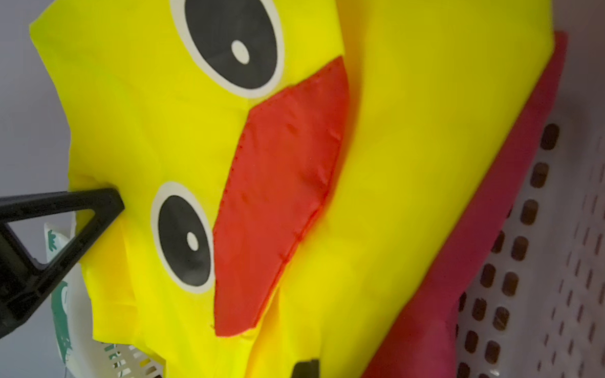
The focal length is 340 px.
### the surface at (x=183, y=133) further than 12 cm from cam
Yes

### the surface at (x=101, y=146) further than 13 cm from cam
Yes

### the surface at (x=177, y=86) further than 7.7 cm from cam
Yes

